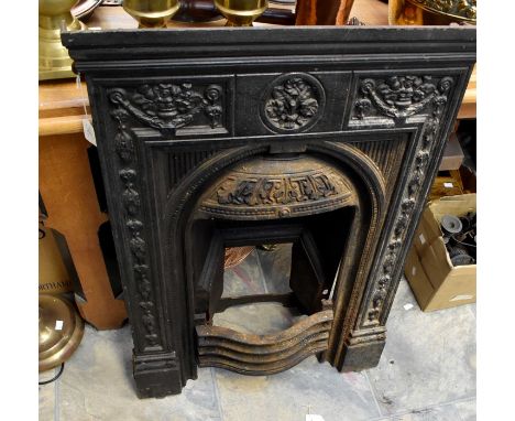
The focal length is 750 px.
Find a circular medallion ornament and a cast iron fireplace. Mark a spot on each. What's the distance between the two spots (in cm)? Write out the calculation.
Circular medallion ornament: pixel (293, 103), depth ≈ 148.5 cm
Cast iron fireplace: pixel (267, 179), depth ≈ 158.4 cm
Difference across the image ≈ 15.5 cm
Depth difference = 158.4 − 148.5 = 9.9 cm
Total distance = √(difference across the image² + depth difference²) = √(15.5² + 9.9²) = 18.4 cm
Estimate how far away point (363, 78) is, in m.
1.488
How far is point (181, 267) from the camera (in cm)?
174.4
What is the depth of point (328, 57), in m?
1.446
